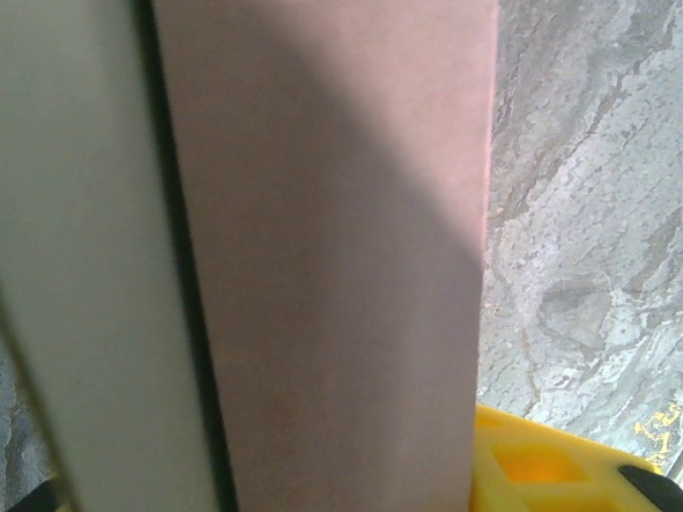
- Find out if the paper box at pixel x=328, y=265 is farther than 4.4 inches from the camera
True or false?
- false
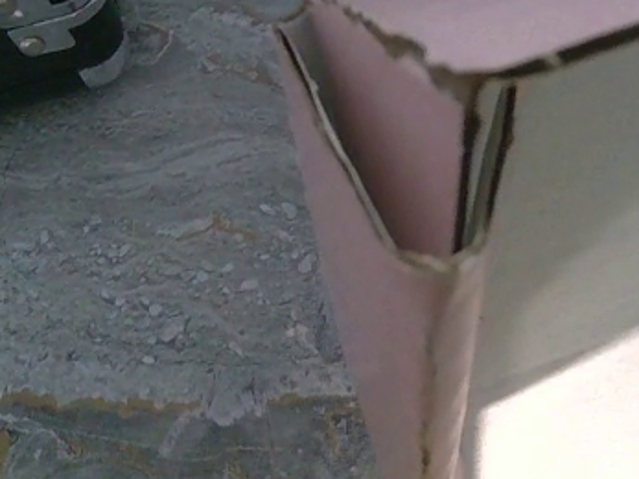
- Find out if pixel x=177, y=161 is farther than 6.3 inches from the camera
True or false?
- true
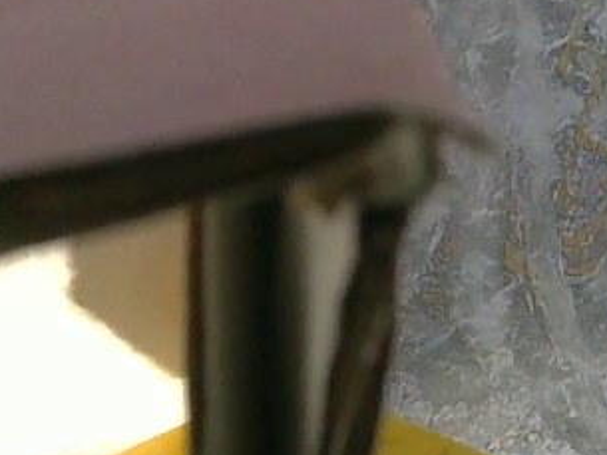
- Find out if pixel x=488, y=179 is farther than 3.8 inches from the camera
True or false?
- true
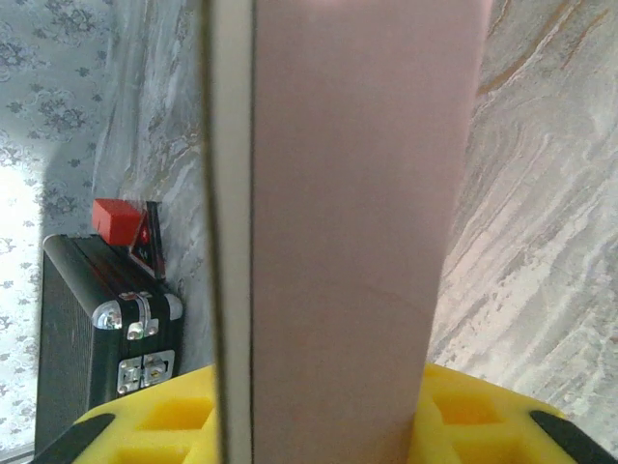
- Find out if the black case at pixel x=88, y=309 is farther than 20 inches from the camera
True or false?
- false
